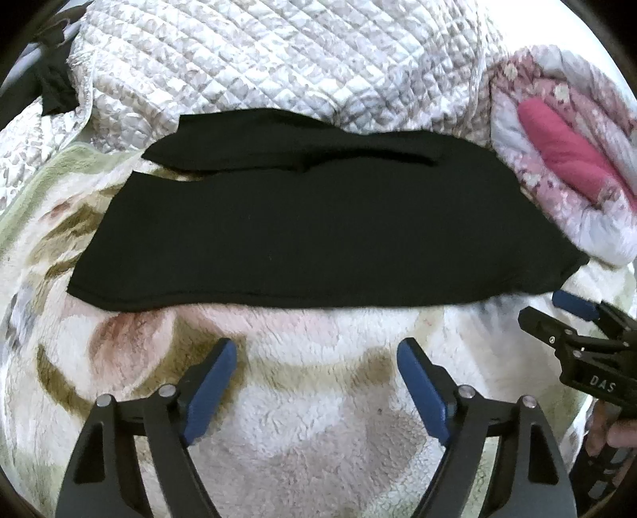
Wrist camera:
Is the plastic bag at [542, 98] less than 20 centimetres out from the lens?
not in this picture

